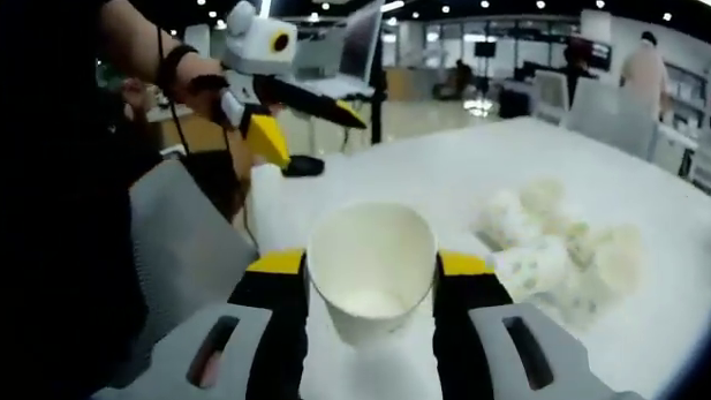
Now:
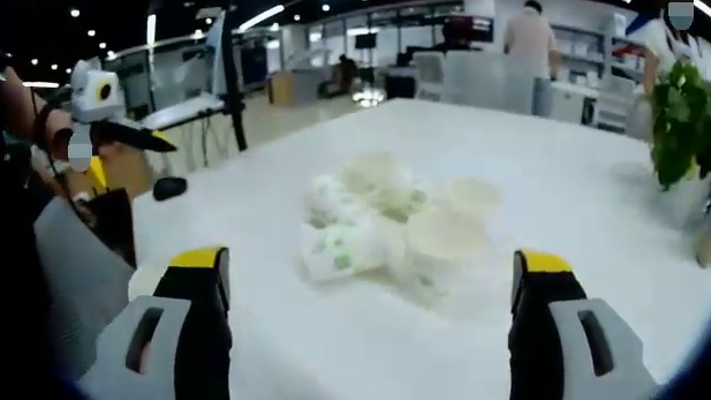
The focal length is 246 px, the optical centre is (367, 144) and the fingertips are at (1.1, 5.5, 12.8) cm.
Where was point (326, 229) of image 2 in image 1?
[519, 251]
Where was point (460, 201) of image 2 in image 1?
[627, 246]
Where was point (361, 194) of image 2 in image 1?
[536, 218]
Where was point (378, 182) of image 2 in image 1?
[548, 209]
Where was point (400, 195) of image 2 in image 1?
[566, 225]
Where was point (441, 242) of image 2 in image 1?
[614, 278]
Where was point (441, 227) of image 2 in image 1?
[615, 266]
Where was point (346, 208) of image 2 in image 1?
[527, 231]
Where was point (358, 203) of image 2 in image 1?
[537, 228]
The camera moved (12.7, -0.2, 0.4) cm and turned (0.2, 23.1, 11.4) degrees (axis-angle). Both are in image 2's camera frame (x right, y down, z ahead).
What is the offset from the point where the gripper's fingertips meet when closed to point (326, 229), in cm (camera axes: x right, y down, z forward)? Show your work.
Match in image 1: (519, 251)
Lens distortion: too large to triangulate
Depth by eye ~ 24.6 cm
Right of the camera ~ -4.3 cm
Down from the camera ~ 9.0 cm
Offset = (right, down, depth) - fingertips = (-4.3, 9.0, 24.6) - (1.1, 5.5, 12.8) = (-5.4, 3.5, 11.8) cm
If I closed now, would that point be between the fingertips? no
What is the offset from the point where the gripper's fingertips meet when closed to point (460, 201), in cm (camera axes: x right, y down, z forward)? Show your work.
Match in image 1: (627, 246)
Lens distortion: too large to triangulate
Depth by eye ~ 24.5 cm
Right of the camera ~ 9.9 cm
Down from the camera ~ 6.0 cm
Offset = (right, down, depth) - fingertips = (9.9, 6.0, 24.5) - (1.1, 5.5, 12.8) = (8.8, 0.5, 11.7) cm
If I closed now, would that point be between the fingertips? no
